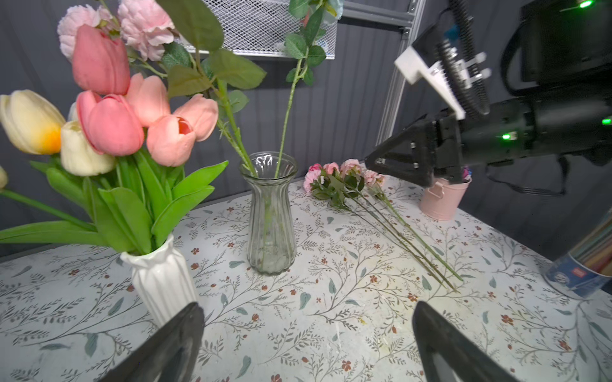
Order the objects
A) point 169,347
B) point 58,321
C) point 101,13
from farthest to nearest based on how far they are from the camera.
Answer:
point 58,321
point 101,13
point 169,347

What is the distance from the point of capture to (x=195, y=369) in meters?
0.302

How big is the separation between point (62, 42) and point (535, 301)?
821 mm

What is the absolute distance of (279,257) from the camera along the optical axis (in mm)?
402

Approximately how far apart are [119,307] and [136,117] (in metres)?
0.354

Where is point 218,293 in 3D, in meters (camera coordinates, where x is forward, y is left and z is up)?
(0.395, 0.162, -0.178)

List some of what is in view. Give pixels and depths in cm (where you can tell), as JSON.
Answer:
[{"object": "white ribbed vase", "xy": [159, 281], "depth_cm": 25.0}, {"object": "pencil tube", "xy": [583, 264]}]

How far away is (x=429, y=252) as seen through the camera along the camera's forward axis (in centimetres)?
50.6

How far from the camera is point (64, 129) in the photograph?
16.6cm

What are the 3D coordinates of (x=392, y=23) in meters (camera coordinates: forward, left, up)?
(0.659, -0.267, 0.482)

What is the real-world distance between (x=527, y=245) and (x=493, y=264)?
215 mm

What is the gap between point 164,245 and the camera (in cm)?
24.5

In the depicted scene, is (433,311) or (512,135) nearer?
(433,311)

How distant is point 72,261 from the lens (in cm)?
42.6

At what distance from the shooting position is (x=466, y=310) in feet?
1.303

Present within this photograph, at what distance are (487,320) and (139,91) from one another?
1.936 feet

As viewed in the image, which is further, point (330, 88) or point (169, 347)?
point (330, 88)

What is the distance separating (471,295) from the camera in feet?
1.388
